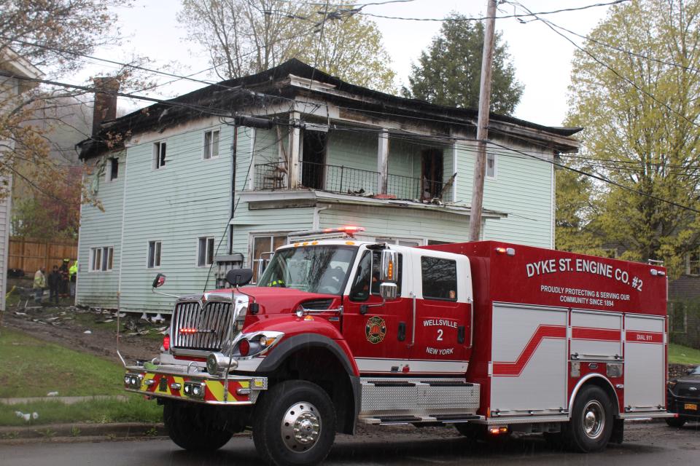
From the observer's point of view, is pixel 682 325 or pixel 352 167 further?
pixel 682 325

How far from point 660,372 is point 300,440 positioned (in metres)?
7.27

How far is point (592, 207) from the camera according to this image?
115 feet

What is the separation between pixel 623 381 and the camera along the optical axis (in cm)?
1227

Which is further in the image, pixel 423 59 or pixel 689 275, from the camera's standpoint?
pixel 423 59

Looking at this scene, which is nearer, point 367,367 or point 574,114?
point 367,367

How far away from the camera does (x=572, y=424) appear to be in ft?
37.7

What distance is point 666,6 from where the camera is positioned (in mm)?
32312

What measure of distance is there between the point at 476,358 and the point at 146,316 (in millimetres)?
18783

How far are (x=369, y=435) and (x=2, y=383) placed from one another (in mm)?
5991

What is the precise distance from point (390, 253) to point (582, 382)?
425 cm

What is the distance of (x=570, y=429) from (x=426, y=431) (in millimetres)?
2837

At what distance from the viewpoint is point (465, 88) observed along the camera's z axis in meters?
53.6

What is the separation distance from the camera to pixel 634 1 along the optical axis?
3244cm

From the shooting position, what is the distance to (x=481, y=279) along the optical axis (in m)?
10.7

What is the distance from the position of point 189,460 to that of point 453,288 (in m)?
4.00

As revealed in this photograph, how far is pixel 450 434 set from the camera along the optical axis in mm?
13406

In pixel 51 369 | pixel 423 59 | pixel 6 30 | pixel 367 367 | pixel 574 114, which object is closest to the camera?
pixel 367 367

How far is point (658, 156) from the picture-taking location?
1255 inches

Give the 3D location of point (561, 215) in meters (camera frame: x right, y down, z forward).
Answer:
(9.84, -0.83, 36.34)

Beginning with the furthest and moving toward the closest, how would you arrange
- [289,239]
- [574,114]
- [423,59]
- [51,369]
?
[423,59], [574,114], [51,369], [289,239]

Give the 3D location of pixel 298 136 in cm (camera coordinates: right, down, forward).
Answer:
(-148, -279, 2256)

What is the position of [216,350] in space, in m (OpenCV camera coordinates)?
(-1.51, 1.33, 8.81)
